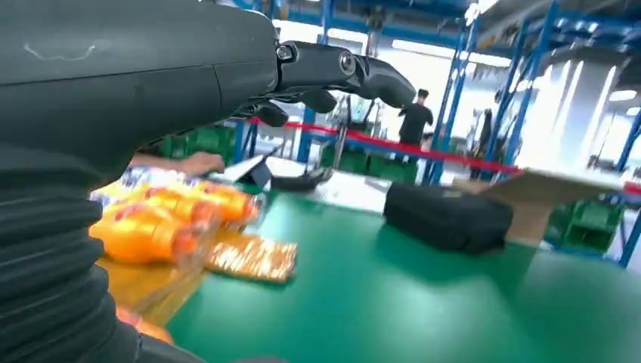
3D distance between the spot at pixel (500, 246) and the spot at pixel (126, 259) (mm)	724
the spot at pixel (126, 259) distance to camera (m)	0.41
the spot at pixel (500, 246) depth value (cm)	73
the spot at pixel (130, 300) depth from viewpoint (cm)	35
